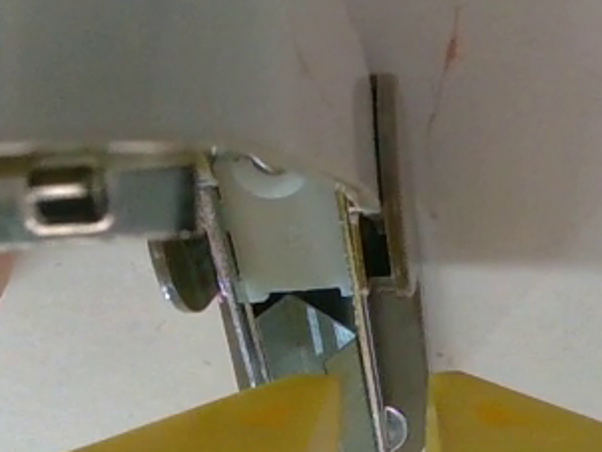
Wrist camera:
Operator: Please report the distance between the lens and the surface at x=32, y=321. Answer in millimeters. No need to be exact. Digits only.
Robot: 124
Operator: Please report the distance between the lens and the surface at x=367, y=345. Answer in millimeters. No need to be exact. Digits only.
Robot: 99
Operator: Please report the distance between the lens and the surface at x=325, y=206. Answer in millimeters. No need to be exact. Digits only.
Robot: 87
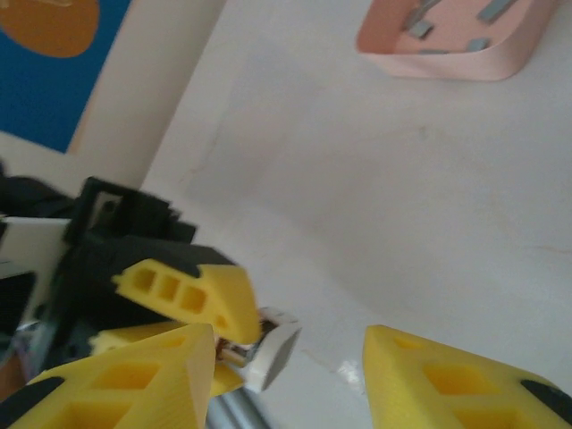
Operator: Please report the distance between the lens and the surface at x=29, y=277. Answer in millimeters. No need to be exact. Digits only.
Robot: 149
Operator: Please report the distance between the lens and the surface at x=521, y=284. Answer in millimeters. No need to be exact. Digits only.
Robot: 202
Operator: Please report the distance between the lens and the surface at x=37, y=160. Answer in millimeters. No need to be exact. Digits only.
Robot: 622
